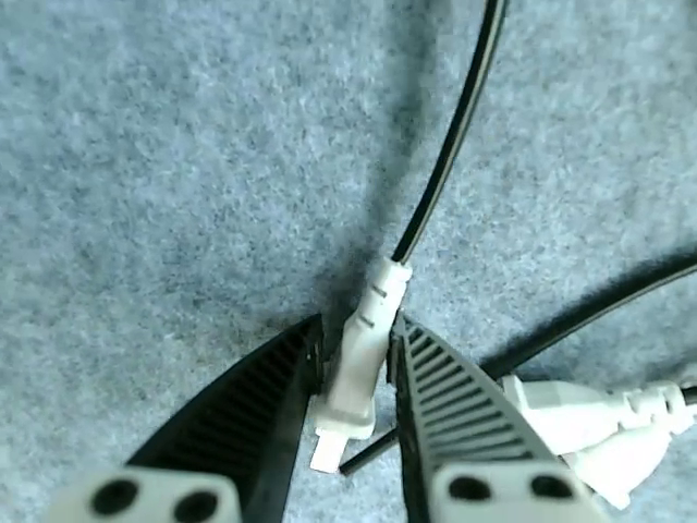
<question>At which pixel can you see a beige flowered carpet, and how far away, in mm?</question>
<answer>The camera can't see the beige flowered carpet from here.</answer>
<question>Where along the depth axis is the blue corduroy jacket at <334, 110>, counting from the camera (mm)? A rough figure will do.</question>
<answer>There isn't a blue corduroy jacket in this view.</answer>
<question>Quick one: depth of pixel <264, 306> (mm)? A rough figure will do.</question>
<answer>Its depth is about 119 millimetres.</answer>
<question>quick q: pixel <658, 373> under 54 millimetres from the cam?</question>
<answer>no</answer>
<question>At which pixel can you see the grey carpet, and how far away, in mm?</question>
<answer><163, 163>, 105 millimetres</answer>
